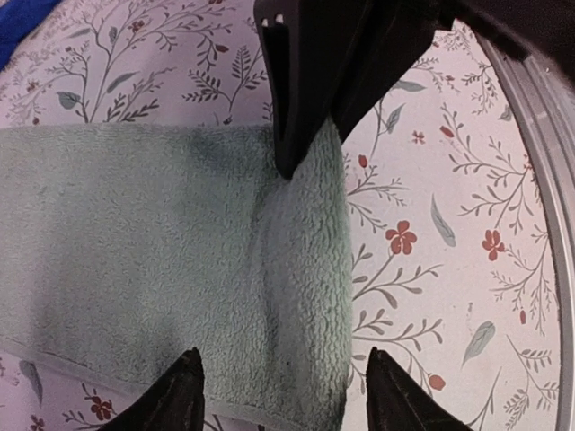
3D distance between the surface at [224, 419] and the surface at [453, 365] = 12 cm
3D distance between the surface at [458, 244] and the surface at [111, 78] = 25 cm
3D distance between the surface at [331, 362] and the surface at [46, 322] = 14 cm
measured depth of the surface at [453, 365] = 13 cm
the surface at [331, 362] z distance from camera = 9 cm
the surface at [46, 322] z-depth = 12 cm
